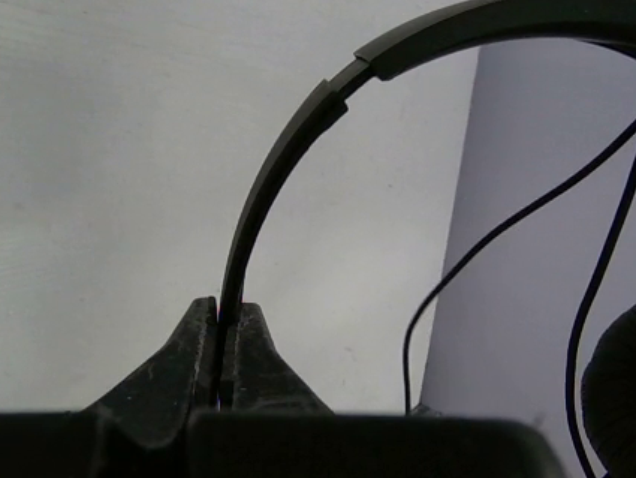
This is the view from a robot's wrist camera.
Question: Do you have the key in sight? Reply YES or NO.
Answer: NO

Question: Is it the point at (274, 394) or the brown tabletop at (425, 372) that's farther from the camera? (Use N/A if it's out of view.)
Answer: N/A

